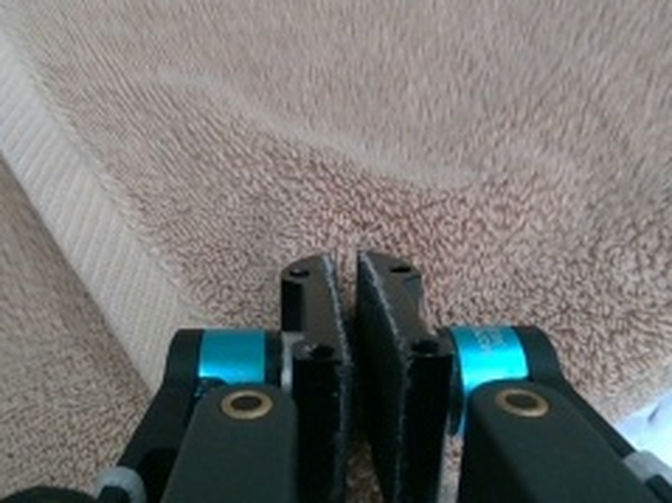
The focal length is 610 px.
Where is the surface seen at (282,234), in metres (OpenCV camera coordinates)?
(-0.013, -0.004, 0.141)

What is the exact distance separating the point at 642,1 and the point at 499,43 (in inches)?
1.63

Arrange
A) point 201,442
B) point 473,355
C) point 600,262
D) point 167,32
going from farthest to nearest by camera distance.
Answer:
point 167,32 → point 600,262 → point 473,355 → point 201,442

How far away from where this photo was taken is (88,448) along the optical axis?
0.120 meters

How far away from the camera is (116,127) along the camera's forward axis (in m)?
0.162

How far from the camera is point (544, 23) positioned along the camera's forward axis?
176 mm

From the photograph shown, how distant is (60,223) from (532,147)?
117 mm

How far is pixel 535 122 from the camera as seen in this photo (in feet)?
0.522

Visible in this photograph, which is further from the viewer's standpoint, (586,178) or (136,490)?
(586,178)

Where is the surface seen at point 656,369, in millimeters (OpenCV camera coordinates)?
(62, 23, 124)

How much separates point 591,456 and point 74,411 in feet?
0.339

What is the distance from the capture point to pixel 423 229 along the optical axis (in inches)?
5.55

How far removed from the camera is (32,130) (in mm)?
161

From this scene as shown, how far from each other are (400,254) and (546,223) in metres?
0.031

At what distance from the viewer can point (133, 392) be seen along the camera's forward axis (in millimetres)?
127

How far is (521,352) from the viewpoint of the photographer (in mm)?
84

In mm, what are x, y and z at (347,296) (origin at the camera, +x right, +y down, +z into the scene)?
(2, 9, 123)

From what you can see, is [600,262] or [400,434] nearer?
[400,434]

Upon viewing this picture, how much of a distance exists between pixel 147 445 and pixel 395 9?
5.79 inches

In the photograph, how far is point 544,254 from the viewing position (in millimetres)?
129

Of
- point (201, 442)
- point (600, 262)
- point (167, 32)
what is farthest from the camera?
point (167, 32)

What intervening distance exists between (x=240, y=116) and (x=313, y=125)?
0.064 feet

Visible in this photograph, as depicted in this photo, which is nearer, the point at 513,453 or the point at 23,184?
the point at 513,453
